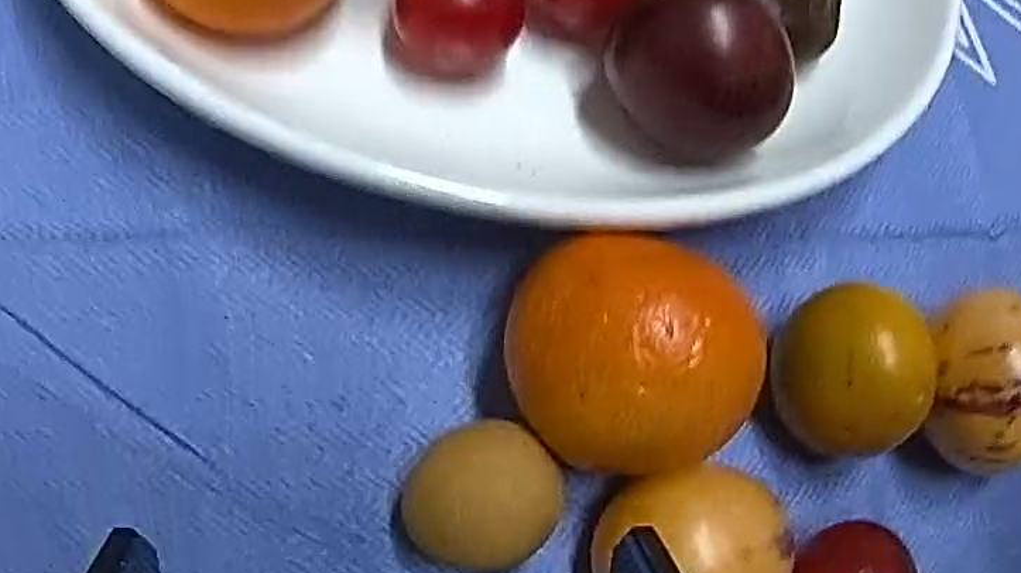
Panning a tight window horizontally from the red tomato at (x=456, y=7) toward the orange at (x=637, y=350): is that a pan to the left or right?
right
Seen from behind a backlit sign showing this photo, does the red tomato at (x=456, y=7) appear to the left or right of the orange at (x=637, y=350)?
right
